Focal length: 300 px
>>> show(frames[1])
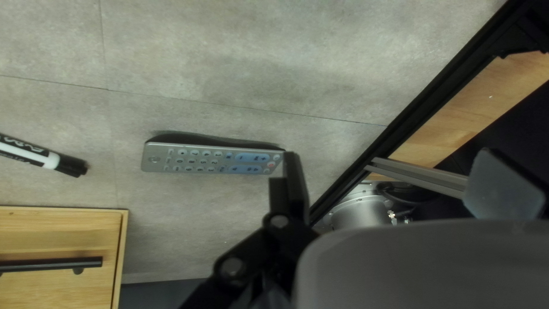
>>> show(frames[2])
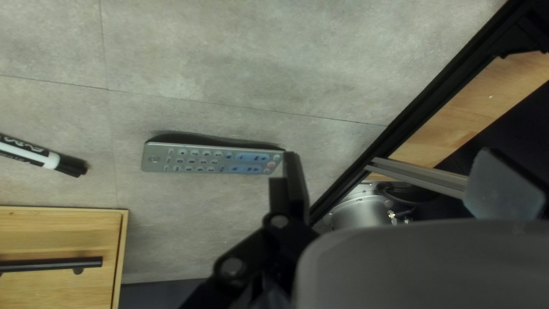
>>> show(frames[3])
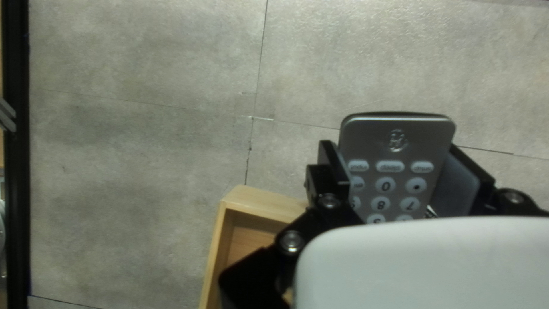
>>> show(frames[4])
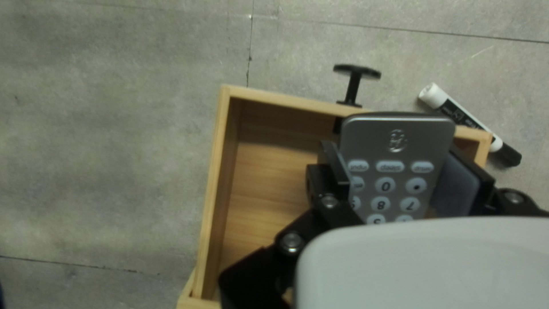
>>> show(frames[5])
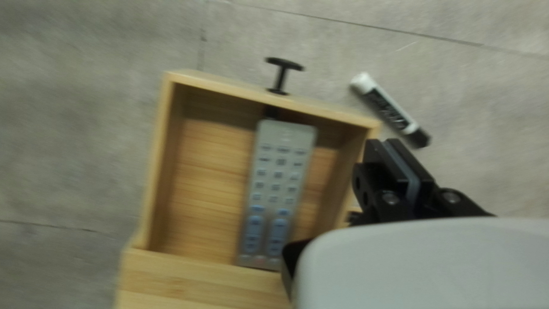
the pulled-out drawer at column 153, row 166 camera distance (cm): 22
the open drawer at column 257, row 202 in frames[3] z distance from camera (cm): 27
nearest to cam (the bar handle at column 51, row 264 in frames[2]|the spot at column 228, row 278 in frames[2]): spot at column 228, row 278 in frames[2]
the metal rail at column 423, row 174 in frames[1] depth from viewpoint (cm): 32
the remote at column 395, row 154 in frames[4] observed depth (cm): 14
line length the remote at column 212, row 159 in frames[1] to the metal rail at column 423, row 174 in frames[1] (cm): 22
